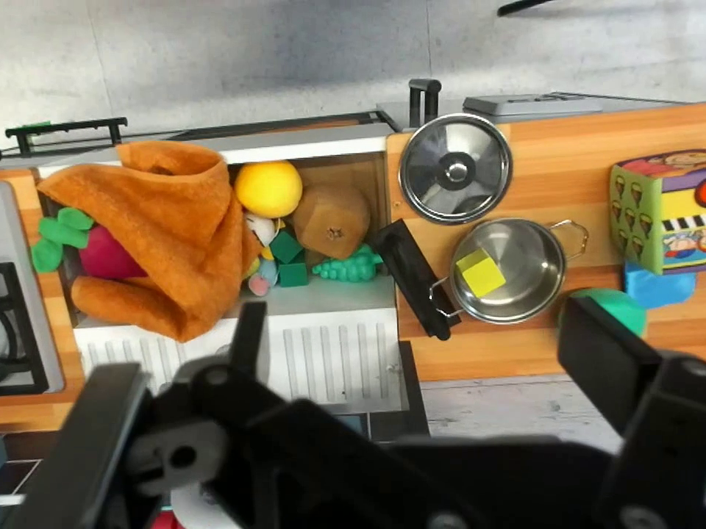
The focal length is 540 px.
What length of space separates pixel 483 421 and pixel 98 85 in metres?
0.936

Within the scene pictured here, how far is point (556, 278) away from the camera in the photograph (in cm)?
51.1

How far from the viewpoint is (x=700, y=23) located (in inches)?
39.53

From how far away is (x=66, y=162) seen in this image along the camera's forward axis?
1.604ft

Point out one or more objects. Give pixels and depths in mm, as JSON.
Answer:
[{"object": "yellow block", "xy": [479, 274], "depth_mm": 496}, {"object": "small pot", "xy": [535, 270], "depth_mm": 521}]

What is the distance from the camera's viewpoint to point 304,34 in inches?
38.99

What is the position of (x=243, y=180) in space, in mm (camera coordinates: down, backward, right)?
(-82, -521, -106)

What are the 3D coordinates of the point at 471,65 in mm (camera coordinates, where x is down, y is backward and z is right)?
(-371, -1016, 219)

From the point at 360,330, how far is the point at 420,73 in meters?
0.645

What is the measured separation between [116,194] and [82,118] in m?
0.703

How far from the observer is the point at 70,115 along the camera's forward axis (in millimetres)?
1046

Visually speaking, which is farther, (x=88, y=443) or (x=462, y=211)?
(x=462, y=211)

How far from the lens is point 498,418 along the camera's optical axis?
527 millimetres

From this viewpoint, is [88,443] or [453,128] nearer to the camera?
[88,443]

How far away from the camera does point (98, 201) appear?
0.458 m

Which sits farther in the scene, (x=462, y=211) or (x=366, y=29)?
(x=366, y=29)

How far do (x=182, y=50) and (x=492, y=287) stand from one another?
0.791m

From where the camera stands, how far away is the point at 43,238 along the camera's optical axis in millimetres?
500
